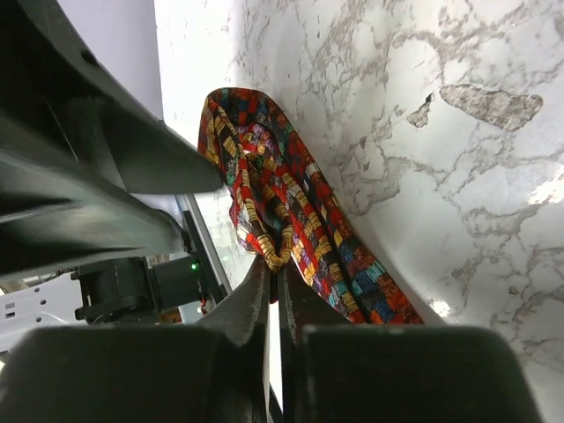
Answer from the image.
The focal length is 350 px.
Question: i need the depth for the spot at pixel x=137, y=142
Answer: Around 0.152 m

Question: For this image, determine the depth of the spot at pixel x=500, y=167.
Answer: Around 0.086 m

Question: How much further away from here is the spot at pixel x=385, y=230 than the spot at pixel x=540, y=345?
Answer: Around 0.044 m

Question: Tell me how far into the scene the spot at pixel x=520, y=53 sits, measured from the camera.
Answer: Around 0.077 m

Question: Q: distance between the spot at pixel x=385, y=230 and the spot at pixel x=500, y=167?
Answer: Around 0.050 m

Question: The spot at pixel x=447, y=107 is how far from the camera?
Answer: Around 0.096 m

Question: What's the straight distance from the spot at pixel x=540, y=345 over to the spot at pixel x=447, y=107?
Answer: Around 0.066 m

